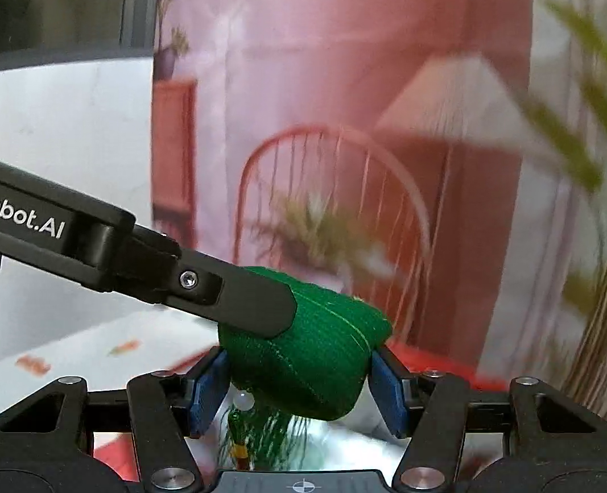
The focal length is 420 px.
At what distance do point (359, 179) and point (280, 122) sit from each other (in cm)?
19.0

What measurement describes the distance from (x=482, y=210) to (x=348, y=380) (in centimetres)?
50.7

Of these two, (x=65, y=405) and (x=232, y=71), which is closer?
(x=65, y=405)

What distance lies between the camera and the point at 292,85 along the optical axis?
71.5 centimetres

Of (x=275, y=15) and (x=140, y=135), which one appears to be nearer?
(x=275, y=15)

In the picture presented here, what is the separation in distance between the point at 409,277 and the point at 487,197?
17.9 cm

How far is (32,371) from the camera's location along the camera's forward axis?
0.496 m

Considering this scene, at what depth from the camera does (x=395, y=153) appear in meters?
0.623

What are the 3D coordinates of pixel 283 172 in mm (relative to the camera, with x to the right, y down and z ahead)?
(-37, -135, 770)

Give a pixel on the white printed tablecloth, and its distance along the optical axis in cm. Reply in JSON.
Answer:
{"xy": [63, 357], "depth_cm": 53.6}

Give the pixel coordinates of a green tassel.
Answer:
[265,437]

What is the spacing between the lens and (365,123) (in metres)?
0.643

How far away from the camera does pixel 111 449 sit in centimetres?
39.1

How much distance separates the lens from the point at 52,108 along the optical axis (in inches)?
41.66

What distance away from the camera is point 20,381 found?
0.468 m

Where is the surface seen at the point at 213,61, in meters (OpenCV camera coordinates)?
(-0.188, -0.389, 0.822)

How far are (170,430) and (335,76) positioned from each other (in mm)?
669

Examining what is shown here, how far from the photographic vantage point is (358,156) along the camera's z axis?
0.665 m

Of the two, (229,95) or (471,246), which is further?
(229,95)
